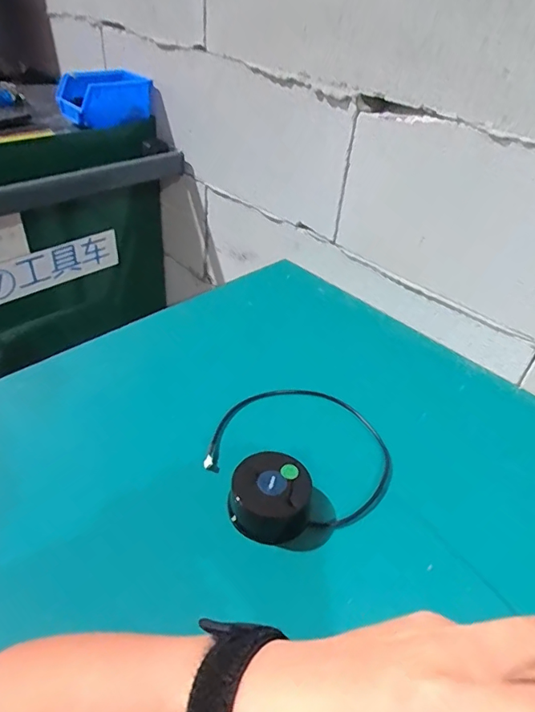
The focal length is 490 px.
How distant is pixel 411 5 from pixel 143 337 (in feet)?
1.55

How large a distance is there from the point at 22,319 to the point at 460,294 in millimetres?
956

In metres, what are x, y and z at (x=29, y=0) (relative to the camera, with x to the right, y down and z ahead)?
(-0.434, -0.648, 0.897)

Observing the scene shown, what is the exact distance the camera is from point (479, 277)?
1.918 ft

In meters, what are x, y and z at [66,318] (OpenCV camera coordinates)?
(-0.497, -0.092, 1.218)

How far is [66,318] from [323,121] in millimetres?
846

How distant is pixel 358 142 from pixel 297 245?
183 mm

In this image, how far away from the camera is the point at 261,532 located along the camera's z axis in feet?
1.41

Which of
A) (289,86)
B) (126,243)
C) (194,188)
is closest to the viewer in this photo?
(289,86)

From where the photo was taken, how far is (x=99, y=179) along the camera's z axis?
806mm

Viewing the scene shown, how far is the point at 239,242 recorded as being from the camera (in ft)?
2.84

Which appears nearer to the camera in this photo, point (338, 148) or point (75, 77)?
point (338, 148)

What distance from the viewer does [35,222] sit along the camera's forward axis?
0.82 metres

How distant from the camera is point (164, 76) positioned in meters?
0.81

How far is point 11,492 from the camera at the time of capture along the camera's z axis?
64.6 cm

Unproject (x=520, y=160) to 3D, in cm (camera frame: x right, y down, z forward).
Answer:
(25.5, -19.7, 49.9)

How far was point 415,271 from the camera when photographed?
0.64m

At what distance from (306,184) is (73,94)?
1.320 feet

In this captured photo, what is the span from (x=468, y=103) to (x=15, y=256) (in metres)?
0.69

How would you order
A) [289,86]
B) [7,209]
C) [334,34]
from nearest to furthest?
[334,34], [289,86], [7,209]

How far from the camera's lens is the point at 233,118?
750 mm

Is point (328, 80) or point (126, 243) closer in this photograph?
point (328, 80)

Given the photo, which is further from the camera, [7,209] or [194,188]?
[194,188]
